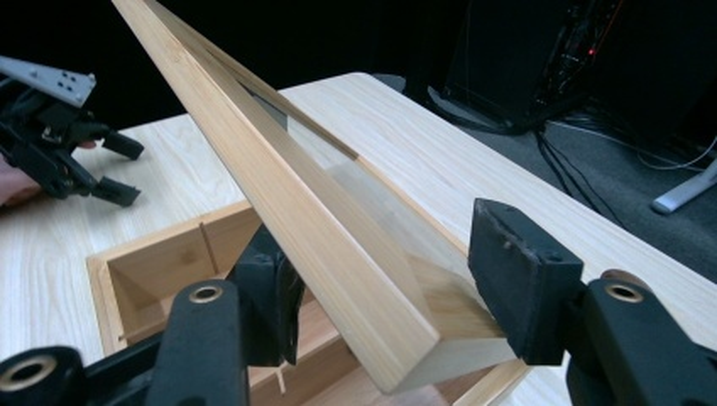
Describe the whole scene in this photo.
A pair of black gripper jaws is around a tilted, light wooden lid with a clear panel, above an open wooden box with compartments on a pale wood-grain table. Another black gripper is at the left side. Behind the table there is a dark background, with cables on a grey floor to the right.

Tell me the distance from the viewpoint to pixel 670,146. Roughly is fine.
That's 173cm.

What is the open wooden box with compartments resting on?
The wooden box is resting on a pale wood-grain table.

